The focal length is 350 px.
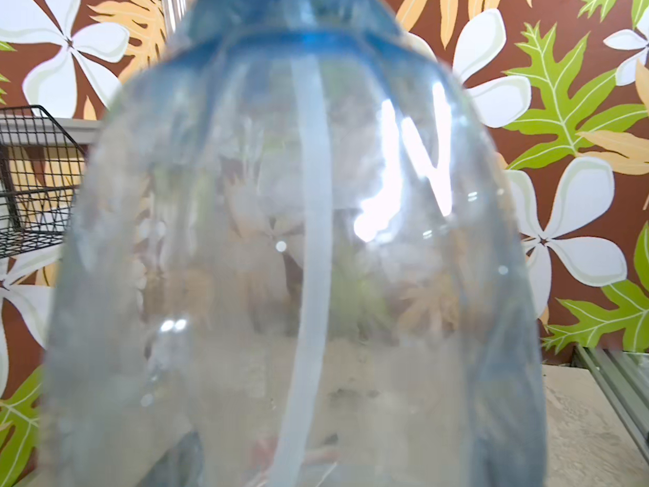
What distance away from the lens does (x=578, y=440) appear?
0.42m

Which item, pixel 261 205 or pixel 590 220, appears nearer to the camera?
pixel 261 205

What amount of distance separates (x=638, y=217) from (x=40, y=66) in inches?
34.50

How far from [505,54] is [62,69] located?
25.13 inches

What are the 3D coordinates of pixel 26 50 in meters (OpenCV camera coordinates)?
(-0.370, -0.224, 0.463)

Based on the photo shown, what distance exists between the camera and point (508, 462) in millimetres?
83

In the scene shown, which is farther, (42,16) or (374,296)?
(42,16)

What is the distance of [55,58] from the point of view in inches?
19.58

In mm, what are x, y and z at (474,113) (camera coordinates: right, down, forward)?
(240, -193, 559)

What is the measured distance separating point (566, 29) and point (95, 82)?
27.46 inches

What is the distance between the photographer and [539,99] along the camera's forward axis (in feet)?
1.76

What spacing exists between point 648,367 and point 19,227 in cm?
91.3

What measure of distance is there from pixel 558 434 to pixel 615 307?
0.882 ft

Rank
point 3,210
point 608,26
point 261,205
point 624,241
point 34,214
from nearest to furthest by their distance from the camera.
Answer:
point 261,205 → point 3,210 → point 34,214 → point 608,26 → point 624,241

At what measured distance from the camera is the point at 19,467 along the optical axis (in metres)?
0.46

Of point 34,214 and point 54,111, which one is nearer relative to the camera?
point 34,214

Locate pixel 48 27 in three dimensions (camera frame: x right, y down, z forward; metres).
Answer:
(-0.362, -0.266, 0.488)

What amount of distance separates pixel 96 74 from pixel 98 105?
1.66 inches

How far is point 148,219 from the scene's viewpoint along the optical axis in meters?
0.13

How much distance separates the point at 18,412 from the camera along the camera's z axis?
0.46 meters

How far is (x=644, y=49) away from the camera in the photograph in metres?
0.48

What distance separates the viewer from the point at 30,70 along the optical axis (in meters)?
0.47

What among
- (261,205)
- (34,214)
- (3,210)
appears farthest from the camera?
(34,214)
